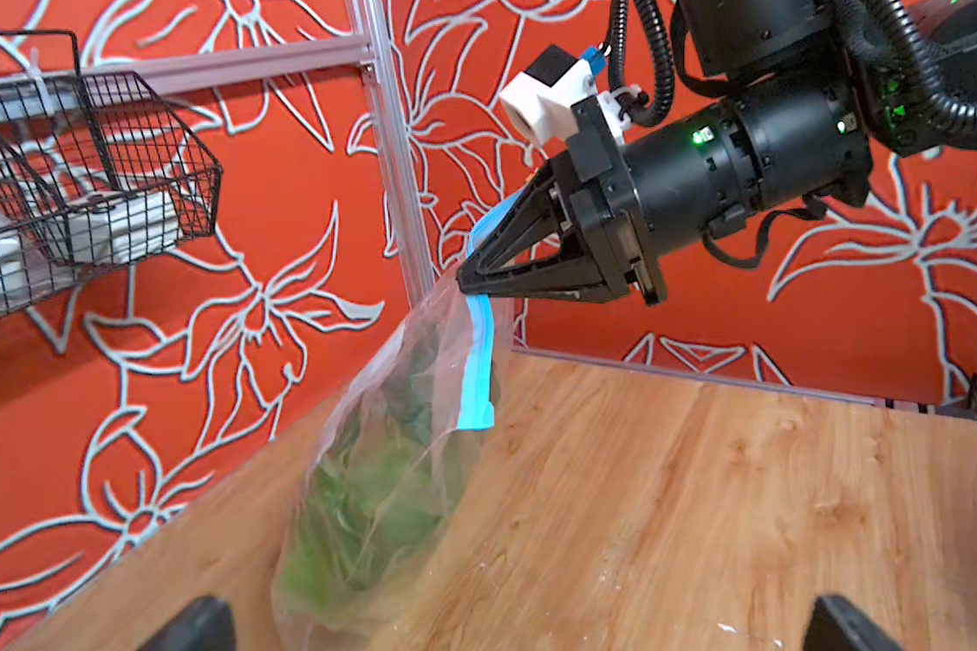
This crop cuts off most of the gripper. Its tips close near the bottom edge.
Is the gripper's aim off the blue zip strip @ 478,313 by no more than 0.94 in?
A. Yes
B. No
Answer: B
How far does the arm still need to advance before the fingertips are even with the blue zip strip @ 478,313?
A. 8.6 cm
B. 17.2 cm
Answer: B
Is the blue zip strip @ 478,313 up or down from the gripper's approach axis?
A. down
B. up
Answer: A
